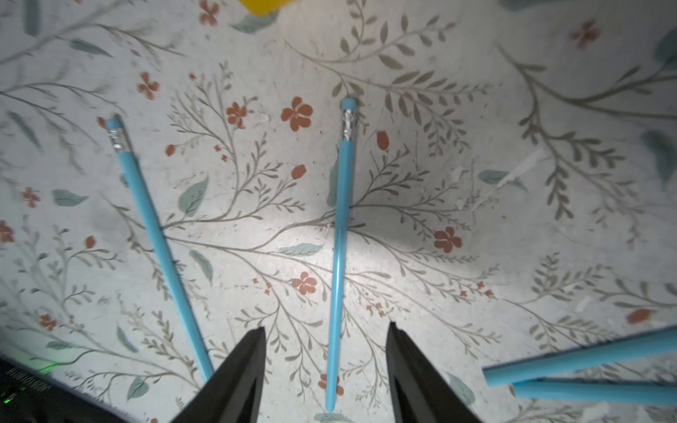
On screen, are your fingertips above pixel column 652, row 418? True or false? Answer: true
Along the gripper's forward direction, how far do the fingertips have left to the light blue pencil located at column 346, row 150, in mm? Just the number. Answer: 62
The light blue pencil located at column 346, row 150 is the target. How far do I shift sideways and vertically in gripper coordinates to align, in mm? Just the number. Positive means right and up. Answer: 9, 57
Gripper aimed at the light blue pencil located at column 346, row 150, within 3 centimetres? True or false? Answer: false
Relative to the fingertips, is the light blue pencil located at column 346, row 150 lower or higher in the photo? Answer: higher
